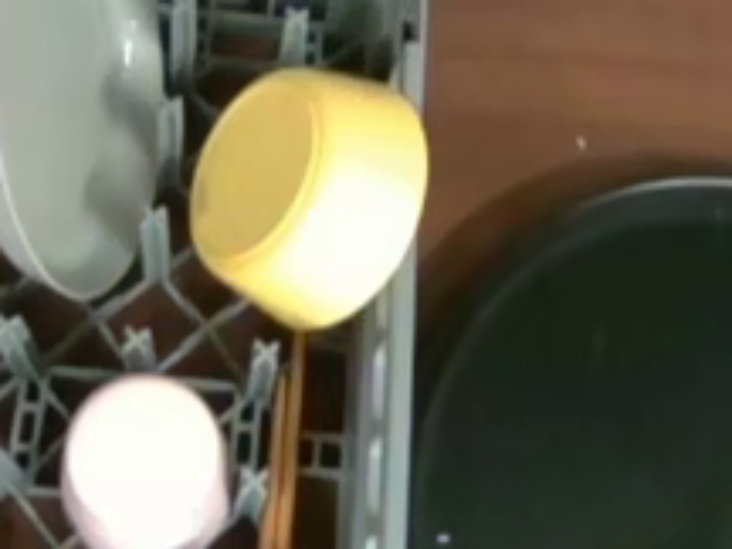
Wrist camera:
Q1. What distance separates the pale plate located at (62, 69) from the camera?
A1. about 18.4 inches

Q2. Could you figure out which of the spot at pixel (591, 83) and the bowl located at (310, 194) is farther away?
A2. the spot at pixel (591, 83)

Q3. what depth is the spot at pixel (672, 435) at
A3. about 22.2 inches

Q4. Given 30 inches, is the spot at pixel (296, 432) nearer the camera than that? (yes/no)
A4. yes

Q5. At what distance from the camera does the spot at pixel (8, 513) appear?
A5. about 19.7 inches

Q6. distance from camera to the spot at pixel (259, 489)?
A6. about 19.3 inches

